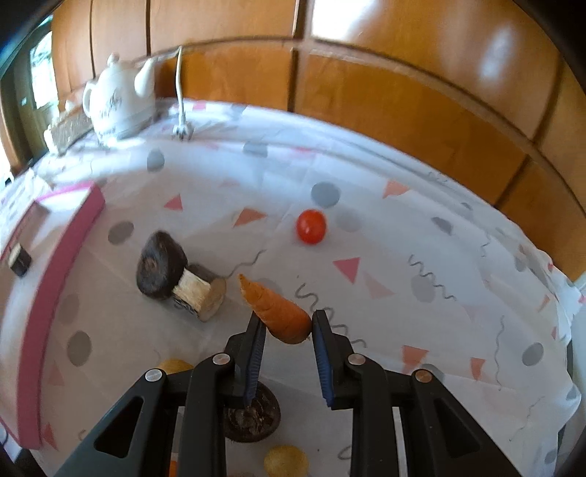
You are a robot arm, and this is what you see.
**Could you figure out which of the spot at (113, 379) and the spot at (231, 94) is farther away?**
The spot at (231, 94), I'd say.

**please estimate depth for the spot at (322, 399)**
Its depth is about 12.6 centimeters.

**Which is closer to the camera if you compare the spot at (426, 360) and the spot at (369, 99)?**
The spot at (426, 360) is closer.

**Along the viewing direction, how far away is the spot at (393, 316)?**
Depth: 16.6 centimeters.

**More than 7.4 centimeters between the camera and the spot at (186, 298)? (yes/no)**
Yes.

